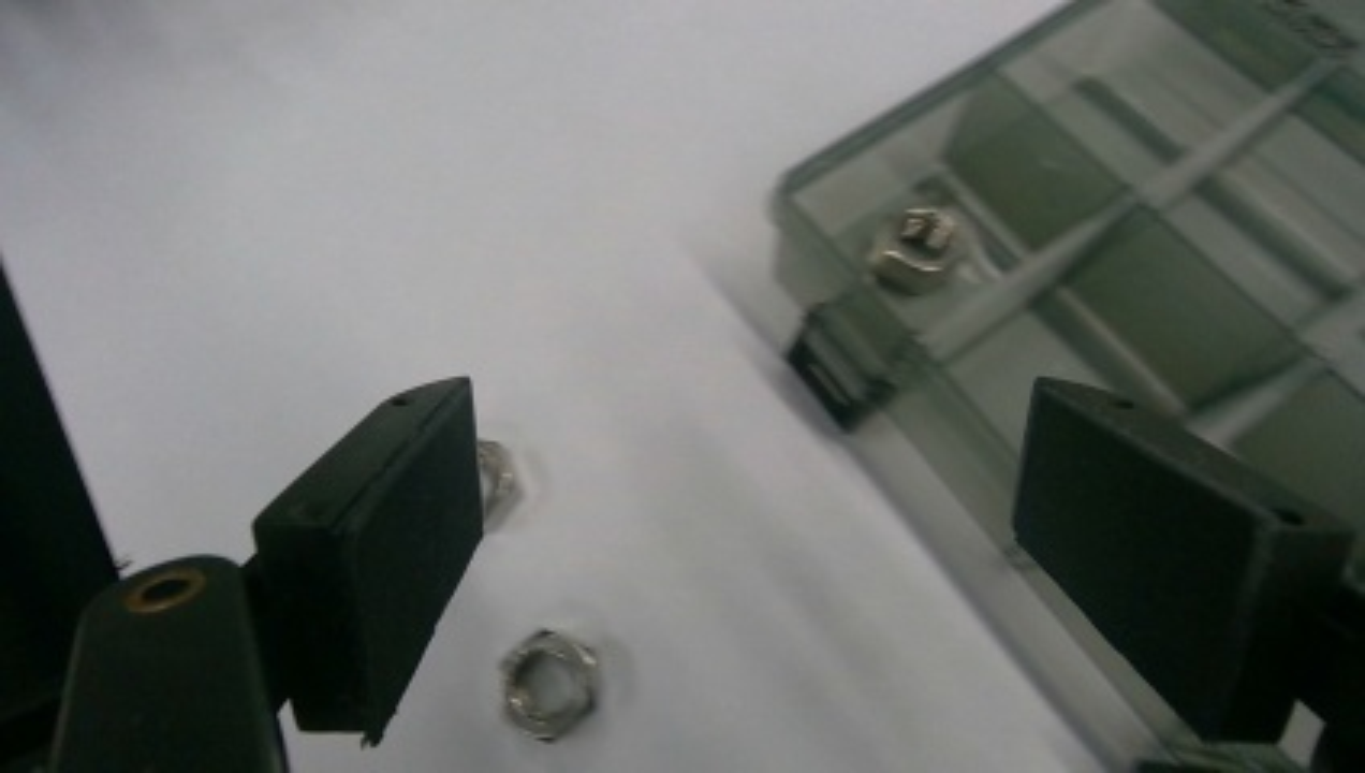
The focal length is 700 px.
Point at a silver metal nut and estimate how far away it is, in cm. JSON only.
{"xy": [552, 661], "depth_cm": 16.1}
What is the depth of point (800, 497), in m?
0.174
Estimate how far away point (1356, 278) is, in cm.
18.9
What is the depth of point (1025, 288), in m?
0.163
